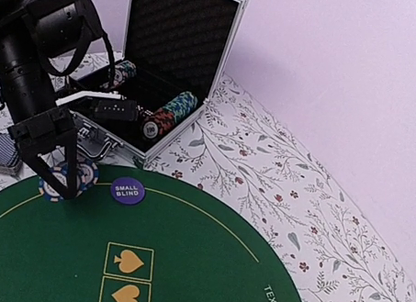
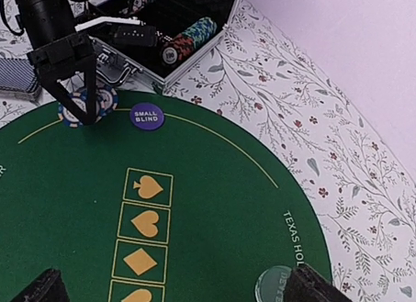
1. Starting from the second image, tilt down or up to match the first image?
up
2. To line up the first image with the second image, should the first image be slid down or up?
up
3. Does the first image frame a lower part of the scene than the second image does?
no
